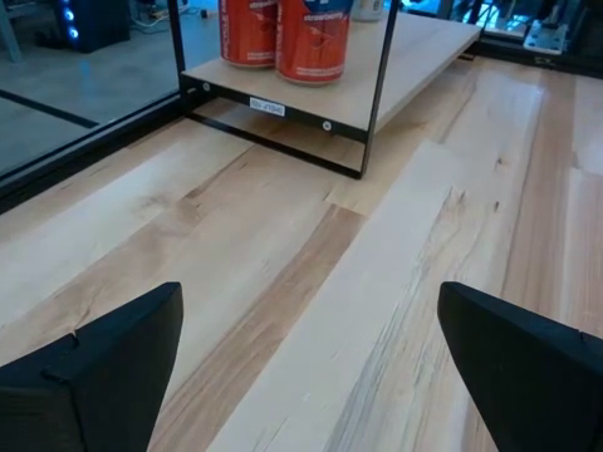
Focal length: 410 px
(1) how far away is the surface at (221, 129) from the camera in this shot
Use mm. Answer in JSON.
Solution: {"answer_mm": 402}
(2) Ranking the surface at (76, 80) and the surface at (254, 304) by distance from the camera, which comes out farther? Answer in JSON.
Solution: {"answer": "surface at (76, 80)"}
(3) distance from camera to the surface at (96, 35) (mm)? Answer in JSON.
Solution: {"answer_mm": 2832}
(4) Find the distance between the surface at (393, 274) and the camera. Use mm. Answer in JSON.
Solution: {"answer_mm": 267}
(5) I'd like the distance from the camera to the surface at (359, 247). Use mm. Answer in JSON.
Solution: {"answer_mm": 283}
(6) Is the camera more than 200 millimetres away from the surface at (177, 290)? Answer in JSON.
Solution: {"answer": false}
